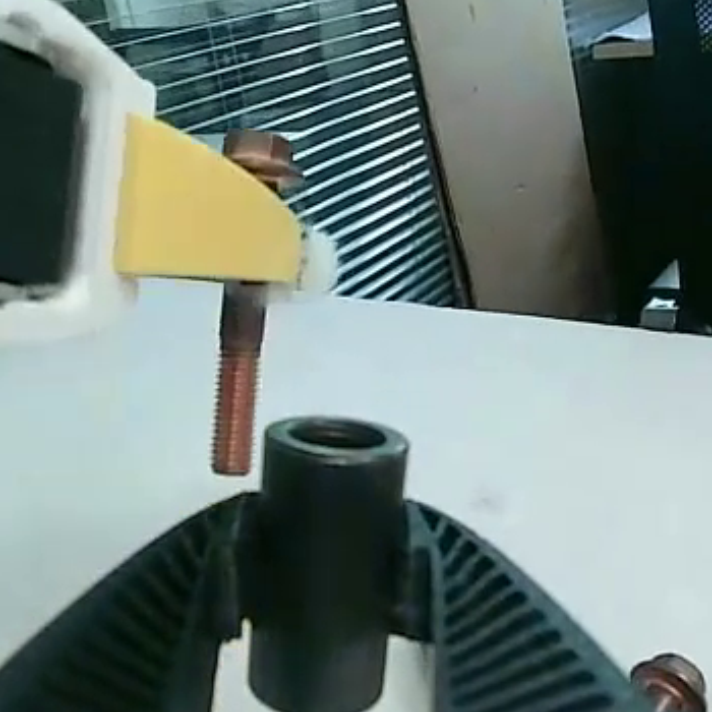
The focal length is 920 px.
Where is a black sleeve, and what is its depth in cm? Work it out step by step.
Position in the image: (326, 556)
Edge pixels: (251, 557), (404, 580)
Size in the image = sqrt((404 - 251)^2 + (580 - 557)^2) = 155 px
Real size ≈ 2.0 cm
Distance from the camera = focal length * real size / size in the image = 920 * 2.0 / 155 = 11.9 cm
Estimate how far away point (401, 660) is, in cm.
27.2
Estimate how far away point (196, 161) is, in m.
0.157
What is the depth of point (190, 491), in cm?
37.1
